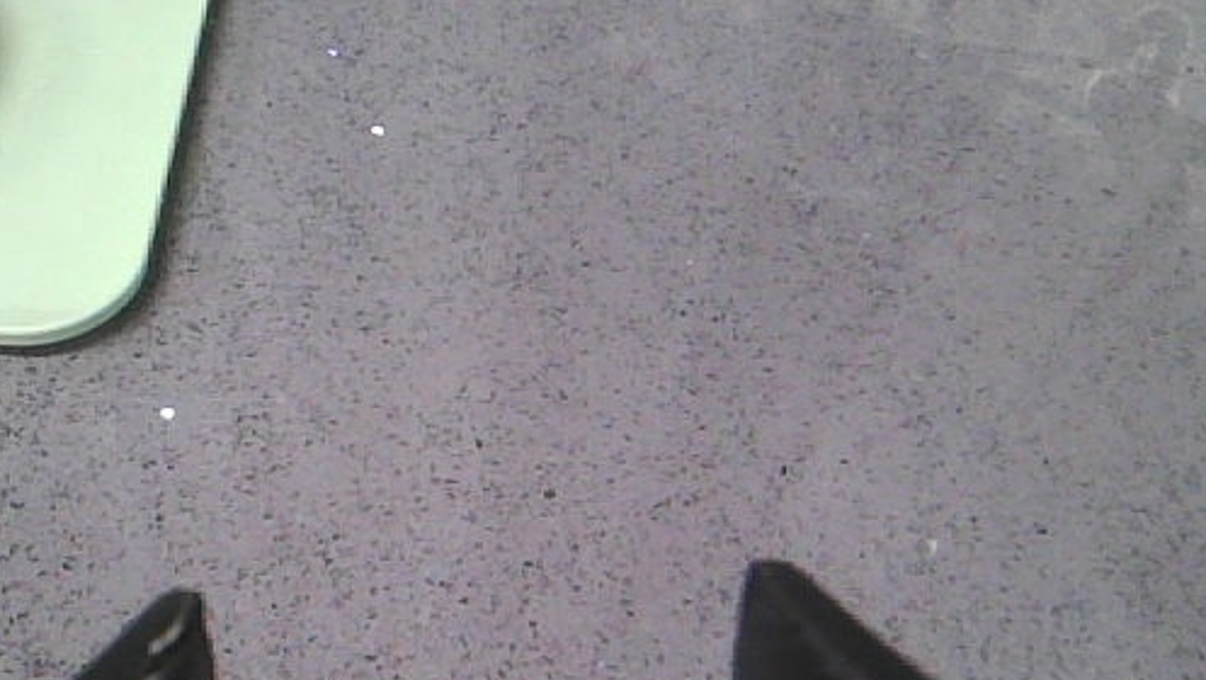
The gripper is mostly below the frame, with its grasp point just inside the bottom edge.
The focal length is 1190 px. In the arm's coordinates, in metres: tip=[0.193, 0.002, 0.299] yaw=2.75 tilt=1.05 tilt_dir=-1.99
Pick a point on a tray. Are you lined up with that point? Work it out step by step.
Tray: pixel (61, 103)
Going straight down, the gripper lands: below the picture
Error right in the picture ≈ -0.144 m
Error up in the picture ≈ 0.299 m
Picture right, in the arm's axes = (cos(yaw), sin(yaw)) = (cos(2.75), sin(2.75)) = (-0.924, 0.382)
Picture up, in the arm's axes = (-sin(yaw), cos(yaw)) = (-0.382, -0.924)
Move = error right × picture right + error up × picture up = -0.144 × (-0.924, 0.382) + 0.299 × (-0.382, -0.924) = (0.019, -0.331) m
Target = tip + move = (0.193, 0.002) + (0.019, -0.331) = (0.212, -0.329) m
Distance to move = √(0.019² + (-0.331)²) = 0.332 m
Lined up (within 0.02 m)? 0.332 ≥ 0.02, so no
